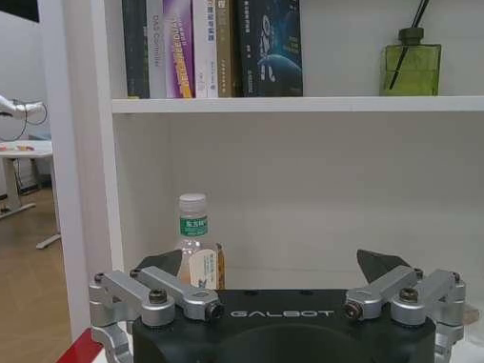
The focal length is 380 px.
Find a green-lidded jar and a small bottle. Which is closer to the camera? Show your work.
Green-lidded jar: at (412, 70), depth ≈ 64.2 cm
Small bottle: at (202, 270), depth ≈ 54.9 cm
Depths: 54.9 < 64.2
Closer to the camera: small bottle
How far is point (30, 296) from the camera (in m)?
2.195
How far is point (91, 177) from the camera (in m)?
0.795
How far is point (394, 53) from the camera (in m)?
0.637
